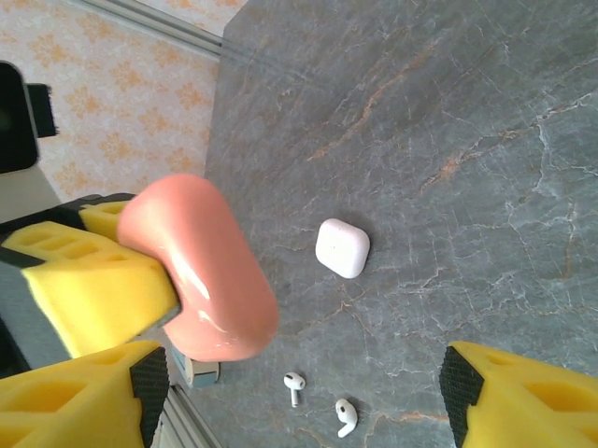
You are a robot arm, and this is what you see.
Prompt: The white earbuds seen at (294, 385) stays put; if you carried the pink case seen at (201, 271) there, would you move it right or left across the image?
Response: right

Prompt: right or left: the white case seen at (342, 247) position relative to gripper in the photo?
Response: right

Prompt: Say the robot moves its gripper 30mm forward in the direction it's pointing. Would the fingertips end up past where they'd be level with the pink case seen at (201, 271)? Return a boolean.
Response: true

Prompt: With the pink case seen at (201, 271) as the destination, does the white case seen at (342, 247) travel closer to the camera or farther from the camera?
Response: closer

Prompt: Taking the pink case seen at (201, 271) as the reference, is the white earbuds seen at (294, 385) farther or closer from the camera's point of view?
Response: farther

